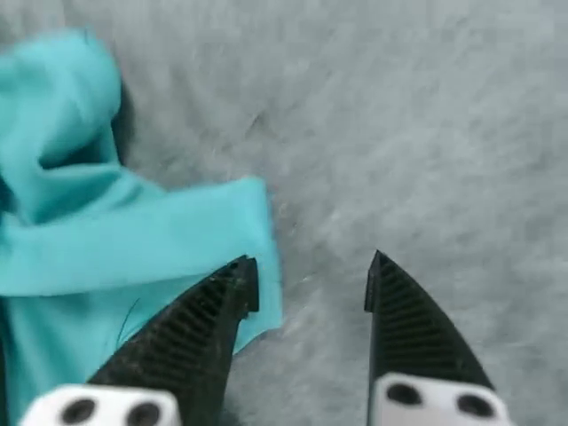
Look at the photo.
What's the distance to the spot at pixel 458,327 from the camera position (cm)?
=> Around 17.1 cm.
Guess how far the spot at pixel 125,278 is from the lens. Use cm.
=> Around 13.2 cm.
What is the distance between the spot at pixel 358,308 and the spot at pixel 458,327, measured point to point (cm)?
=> Around 4.3 cm.
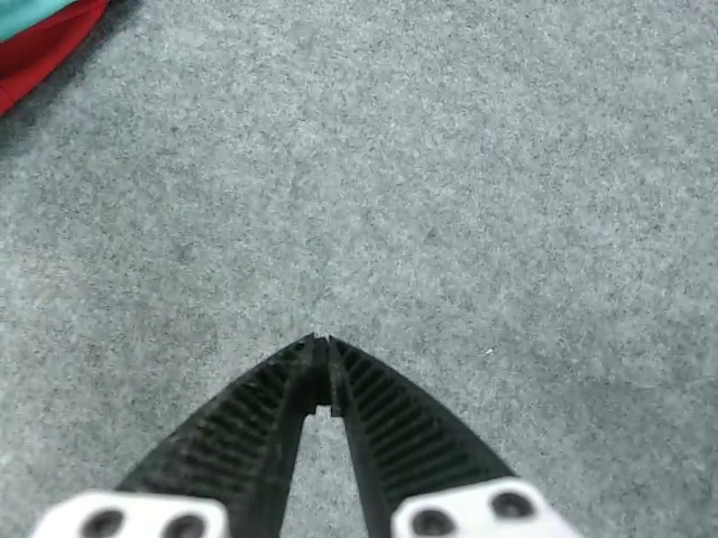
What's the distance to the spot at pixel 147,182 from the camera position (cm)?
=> Around 24.2 cm.
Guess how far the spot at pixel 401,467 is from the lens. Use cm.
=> Around 8.7 cm.
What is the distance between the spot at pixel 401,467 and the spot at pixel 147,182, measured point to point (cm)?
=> Around 20.1 cm.
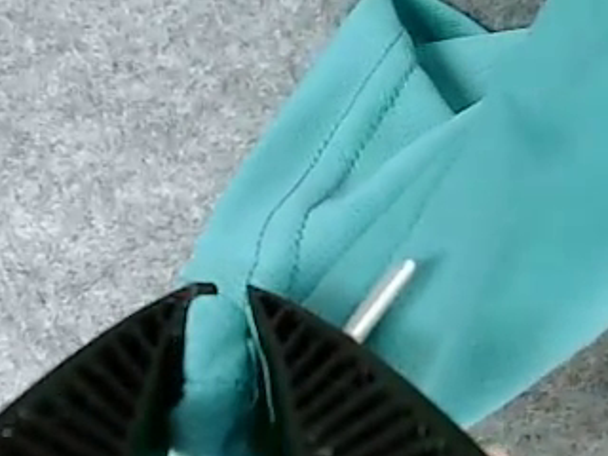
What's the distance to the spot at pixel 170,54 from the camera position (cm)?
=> Around 23.2 cm.
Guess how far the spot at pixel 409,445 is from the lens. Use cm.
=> Around 9.8 cm.
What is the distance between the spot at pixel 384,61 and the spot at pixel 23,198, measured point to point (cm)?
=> Around 11.2 cm.
